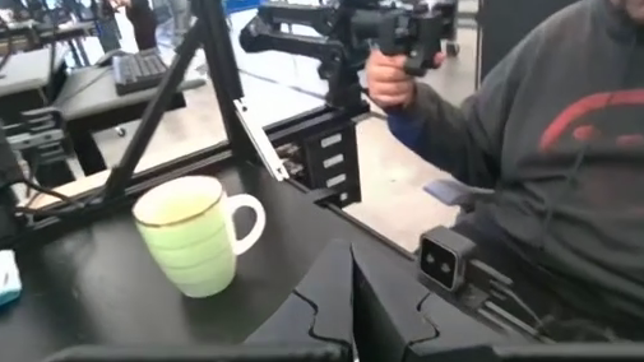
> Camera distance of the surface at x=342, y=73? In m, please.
0.790 m.
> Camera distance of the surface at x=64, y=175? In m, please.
0.705 m.
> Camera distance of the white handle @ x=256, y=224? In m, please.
0.432 m.
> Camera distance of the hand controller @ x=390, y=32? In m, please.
0.644 m.
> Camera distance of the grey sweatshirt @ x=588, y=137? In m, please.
0.640 m.
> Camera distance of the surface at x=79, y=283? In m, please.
0.461 m.
